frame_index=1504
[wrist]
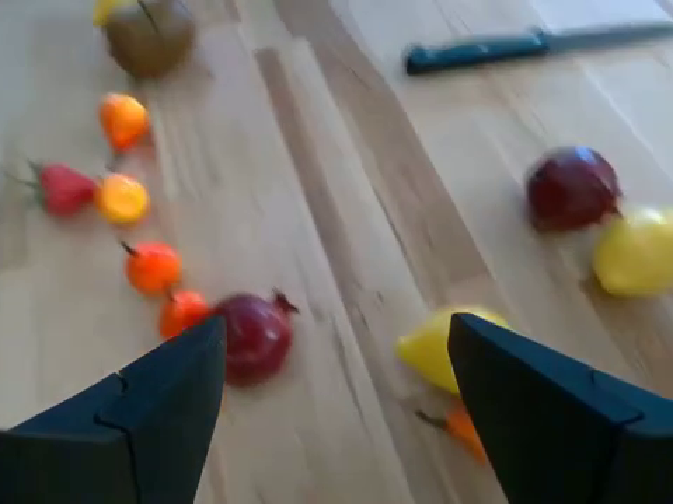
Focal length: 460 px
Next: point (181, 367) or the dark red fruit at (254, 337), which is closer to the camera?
point (181, 367)

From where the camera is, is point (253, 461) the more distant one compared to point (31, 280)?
no

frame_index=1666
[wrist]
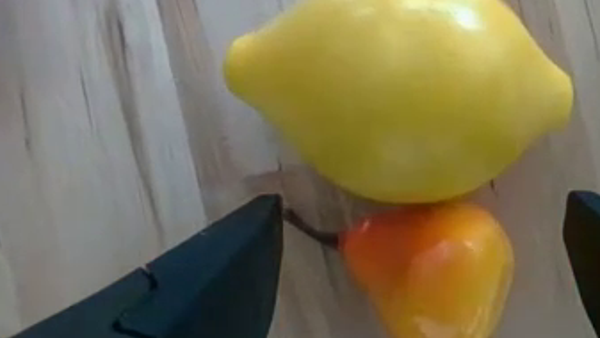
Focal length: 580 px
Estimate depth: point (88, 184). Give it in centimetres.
13.8 centimetres

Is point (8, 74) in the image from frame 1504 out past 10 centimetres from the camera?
yes

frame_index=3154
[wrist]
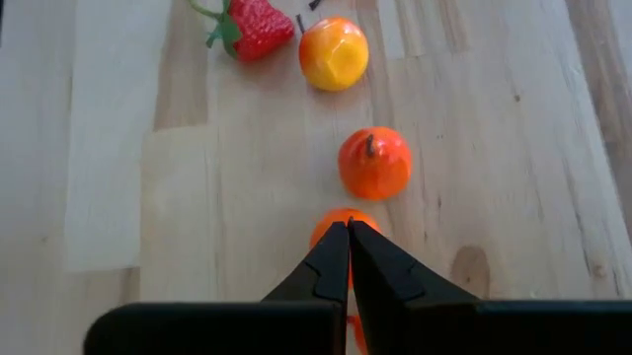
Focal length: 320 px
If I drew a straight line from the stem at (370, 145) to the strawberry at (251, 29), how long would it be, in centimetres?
7.8 centimetres

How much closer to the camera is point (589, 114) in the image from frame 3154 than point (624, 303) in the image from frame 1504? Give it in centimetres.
12.6 centimetres

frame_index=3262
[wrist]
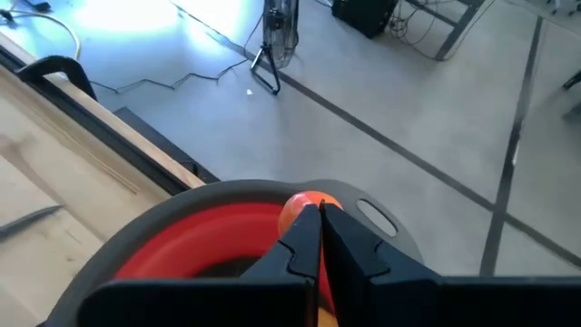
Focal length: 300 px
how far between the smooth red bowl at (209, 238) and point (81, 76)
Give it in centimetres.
46.0 centimetres

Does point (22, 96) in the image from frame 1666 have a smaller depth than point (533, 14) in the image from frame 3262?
yes

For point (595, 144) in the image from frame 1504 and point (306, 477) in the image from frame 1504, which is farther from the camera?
point (595, 144) in the image from frame 1504

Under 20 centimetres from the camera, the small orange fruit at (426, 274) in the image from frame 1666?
yes

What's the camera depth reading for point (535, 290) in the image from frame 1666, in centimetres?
13.1 centimetres

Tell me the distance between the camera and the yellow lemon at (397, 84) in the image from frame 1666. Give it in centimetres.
9.6 centimetres

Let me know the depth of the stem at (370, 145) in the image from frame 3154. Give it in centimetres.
12.3 centimetres

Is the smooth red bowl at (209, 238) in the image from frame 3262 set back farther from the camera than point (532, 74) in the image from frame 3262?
no

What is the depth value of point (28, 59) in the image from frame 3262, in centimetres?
46.8 centimetres

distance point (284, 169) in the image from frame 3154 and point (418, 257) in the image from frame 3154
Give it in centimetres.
7.5 centimetres

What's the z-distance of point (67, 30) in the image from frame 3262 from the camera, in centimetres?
180.7 centimetres

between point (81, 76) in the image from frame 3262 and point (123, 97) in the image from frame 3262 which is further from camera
point (123, 97) in the image from frame 3262

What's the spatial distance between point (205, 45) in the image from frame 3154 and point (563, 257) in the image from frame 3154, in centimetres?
20.2 centimetres

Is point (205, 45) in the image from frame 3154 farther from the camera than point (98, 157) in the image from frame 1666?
yes

